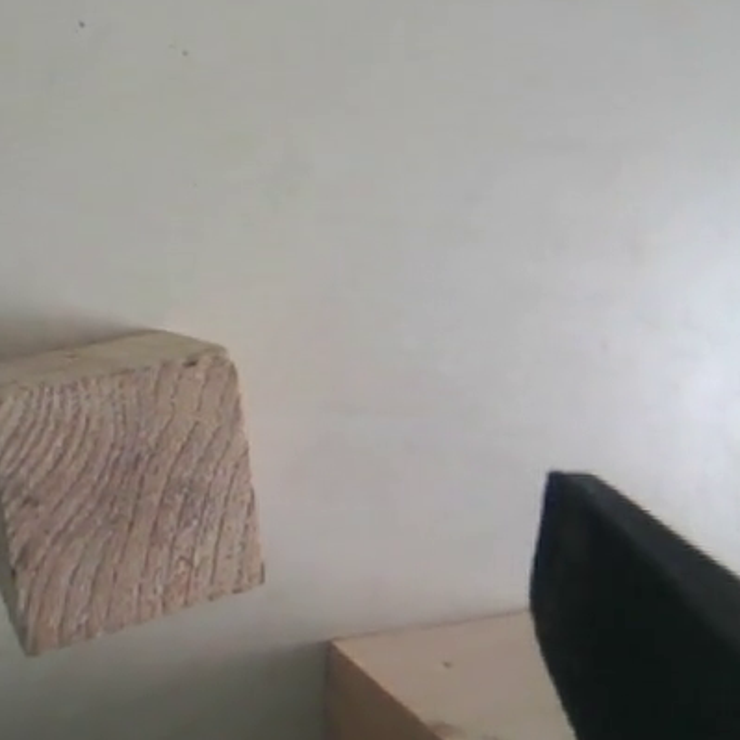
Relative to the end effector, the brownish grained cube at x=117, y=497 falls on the left.
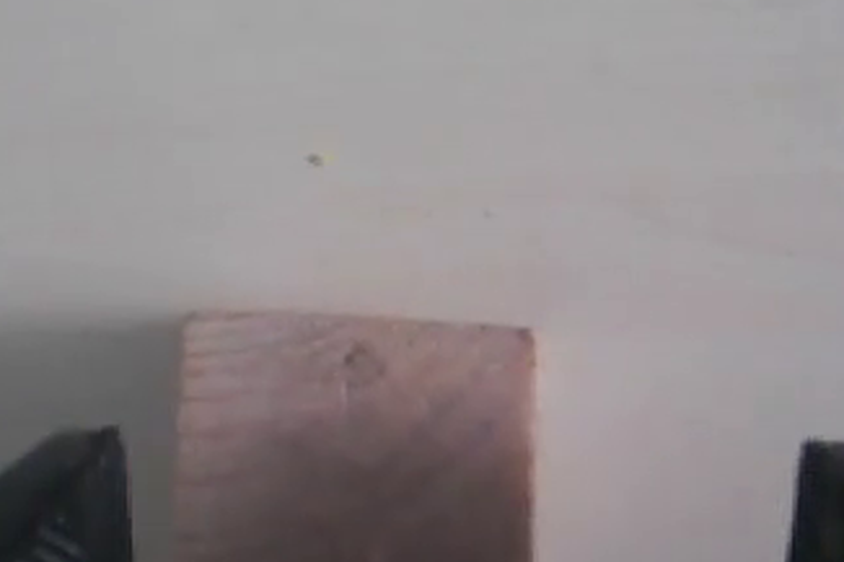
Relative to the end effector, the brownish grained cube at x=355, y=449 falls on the left.
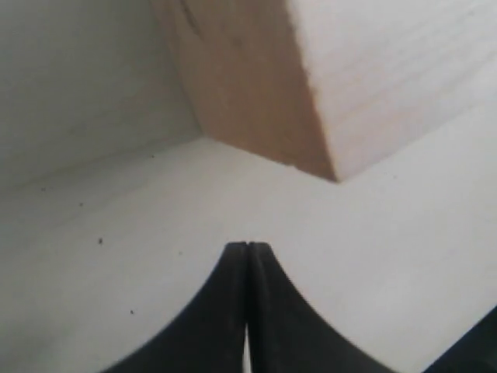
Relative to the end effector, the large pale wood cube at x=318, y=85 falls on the right.
